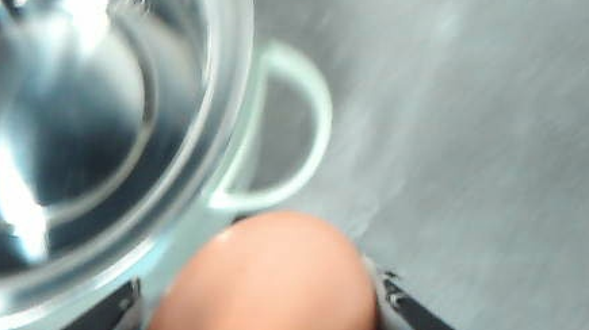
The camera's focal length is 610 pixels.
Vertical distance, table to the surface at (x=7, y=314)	13.7cm
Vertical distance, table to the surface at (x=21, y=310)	13.8cm
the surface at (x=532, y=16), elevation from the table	0.0cm
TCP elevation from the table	21.8cm
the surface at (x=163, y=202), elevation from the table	13.3cm
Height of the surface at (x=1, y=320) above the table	13.8cm
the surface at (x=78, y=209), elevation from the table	2.9cm
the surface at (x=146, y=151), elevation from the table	3.6cm
